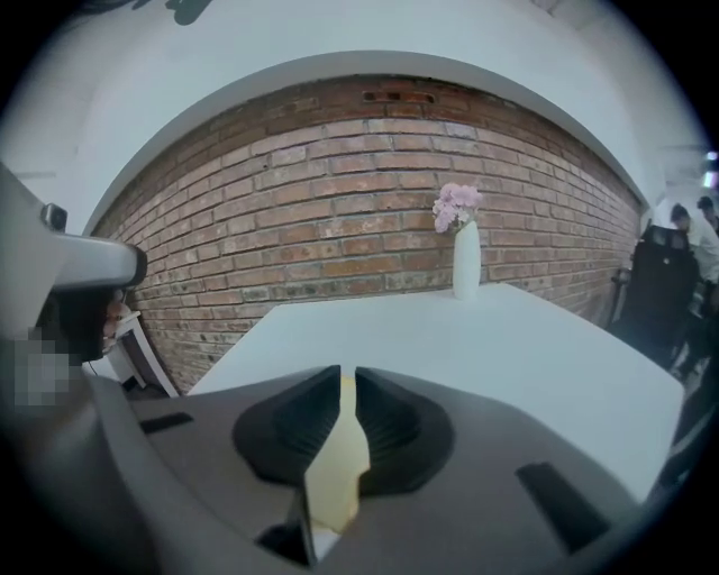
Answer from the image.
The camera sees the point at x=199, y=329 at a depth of 56 cm.
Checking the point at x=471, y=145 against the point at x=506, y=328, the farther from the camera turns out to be the point at x=471, y=145.
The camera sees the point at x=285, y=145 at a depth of 39 cm.
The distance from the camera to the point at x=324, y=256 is 48 cm.
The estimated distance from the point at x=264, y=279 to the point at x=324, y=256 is 21 cm.
